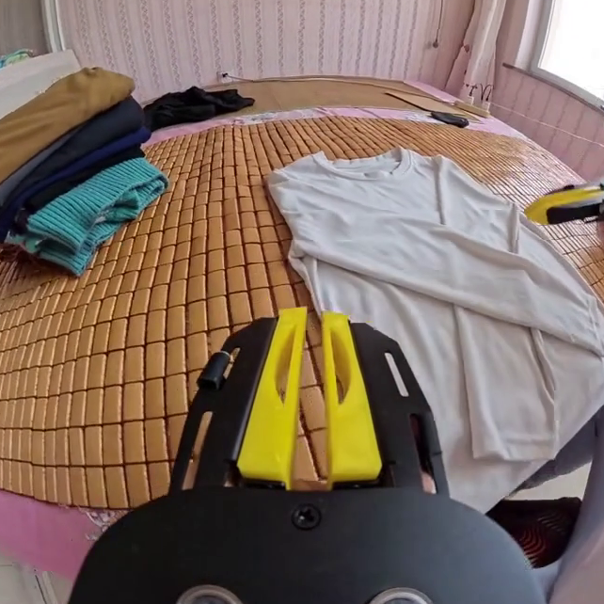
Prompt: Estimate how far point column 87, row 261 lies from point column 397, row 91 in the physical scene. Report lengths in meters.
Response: 1.670

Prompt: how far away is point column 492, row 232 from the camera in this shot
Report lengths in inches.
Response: 15.1

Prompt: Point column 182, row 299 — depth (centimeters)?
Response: 31.2

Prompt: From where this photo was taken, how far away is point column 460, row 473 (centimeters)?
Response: 19.1

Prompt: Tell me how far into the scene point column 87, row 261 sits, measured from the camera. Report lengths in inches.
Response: 14.4

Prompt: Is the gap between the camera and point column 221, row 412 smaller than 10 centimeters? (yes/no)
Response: yes

